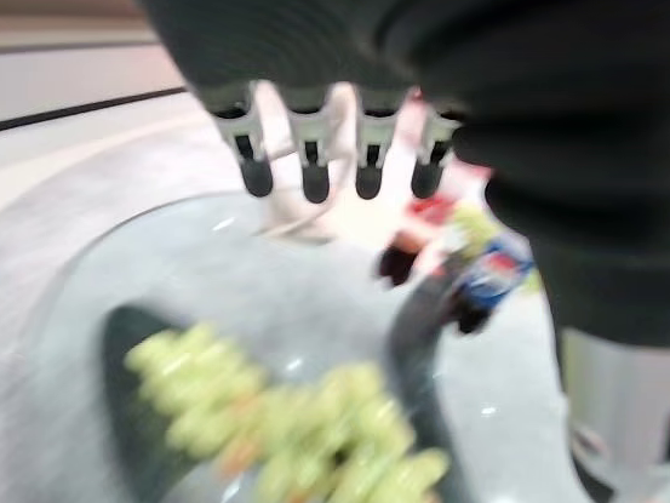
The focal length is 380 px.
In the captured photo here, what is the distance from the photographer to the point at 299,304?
43.6 cm

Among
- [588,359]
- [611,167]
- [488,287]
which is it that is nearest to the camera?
[611,167]

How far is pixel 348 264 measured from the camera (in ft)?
1.701

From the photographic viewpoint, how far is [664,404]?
0.063 m

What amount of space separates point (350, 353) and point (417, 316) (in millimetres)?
122

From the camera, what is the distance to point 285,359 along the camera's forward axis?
0.371 metres

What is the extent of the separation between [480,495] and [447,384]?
0.112m

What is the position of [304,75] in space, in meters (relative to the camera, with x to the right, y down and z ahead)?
(-0.005, -0.031, 0.070)

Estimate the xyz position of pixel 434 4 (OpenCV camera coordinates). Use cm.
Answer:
(1.1, -2.7, 4.3)

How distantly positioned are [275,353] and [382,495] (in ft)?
0.563

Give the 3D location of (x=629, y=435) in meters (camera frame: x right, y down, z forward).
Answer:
(0.057, 0.036, 0.070)

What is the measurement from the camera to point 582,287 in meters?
0.060

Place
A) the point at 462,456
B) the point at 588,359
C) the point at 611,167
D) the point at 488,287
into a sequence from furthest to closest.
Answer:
the point at 488,287, the point at 462,456, the point at 588,359, the point at 611,167

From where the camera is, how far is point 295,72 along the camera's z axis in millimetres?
69

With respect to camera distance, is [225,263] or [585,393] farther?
[225,263]

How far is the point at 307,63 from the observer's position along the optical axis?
6.7 centimetres

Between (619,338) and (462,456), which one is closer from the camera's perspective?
(619,338)

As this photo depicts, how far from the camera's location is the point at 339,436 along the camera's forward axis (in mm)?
258

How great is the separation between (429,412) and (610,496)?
312 millimetres

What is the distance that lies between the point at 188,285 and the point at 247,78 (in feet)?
1.234

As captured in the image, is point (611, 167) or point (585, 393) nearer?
point (611, 167)

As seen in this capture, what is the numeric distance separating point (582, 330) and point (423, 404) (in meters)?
0.345

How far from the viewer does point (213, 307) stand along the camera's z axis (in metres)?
0.399
